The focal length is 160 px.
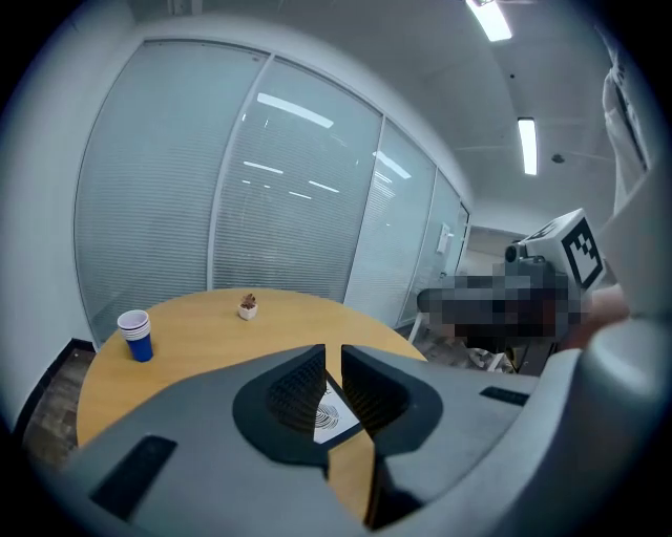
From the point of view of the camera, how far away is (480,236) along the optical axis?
2984 millimetres

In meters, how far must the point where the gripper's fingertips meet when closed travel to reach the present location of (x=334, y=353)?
0.400

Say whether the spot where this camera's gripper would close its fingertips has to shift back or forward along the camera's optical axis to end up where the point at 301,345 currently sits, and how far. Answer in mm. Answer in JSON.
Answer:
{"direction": "forward", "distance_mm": 347}

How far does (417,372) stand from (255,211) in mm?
1104

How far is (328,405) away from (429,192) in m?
2.372

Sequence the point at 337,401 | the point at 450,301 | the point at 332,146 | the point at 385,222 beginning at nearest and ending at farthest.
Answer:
the point at 450,301
the point at 337,401
the point at 332,146
the point at 385,222

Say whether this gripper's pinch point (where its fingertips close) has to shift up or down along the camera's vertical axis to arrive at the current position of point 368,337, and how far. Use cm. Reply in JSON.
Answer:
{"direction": "down", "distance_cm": 21.8}

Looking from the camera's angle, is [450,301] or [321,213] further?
[321,213]

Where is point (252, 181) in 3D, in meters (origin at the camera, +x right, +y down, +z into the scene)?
(-0.525, -0.543, 0.855)

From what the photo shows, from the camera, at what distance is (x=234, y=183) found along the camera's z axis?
31.55 inches

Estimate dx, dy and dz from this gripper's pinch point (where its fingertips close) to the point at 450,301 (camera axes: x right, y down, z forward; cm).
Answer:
(8.4, -2.7, -0.1)

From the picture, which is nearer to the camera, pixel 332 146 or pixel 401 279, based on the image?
pixel 332 146

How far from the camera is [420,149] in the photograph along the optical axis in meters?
1.533

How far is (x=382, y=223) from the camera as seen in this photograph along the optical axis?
4.905 feet

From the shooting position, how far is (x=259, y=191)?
89.7 cm

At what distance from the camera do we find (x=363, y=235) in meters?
1.410

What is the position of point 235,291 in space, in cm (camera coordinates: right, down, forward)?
(-50.8, 11.6, 71.9)

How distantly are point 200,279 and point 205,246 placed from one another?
216mm

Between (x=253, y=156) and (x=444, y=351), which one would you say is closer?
(x=253, y=156)

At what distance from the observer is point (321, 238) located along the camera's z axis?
4.000ft

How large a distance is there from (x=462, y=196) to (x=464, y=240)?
105.7 centimetres

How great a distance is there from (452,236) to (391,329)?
2732 mm

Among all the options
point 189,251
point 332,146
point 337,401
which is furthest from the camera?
point 332,146

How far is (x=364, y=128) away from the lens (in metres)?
1.120

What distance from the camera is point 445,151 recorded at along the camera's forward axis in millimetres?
1839

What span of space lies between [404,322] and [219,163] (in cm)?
277.3

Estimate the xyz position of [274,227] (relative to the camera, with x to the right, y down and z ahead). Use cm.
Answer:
(-41.7, -27.9, 101.4)
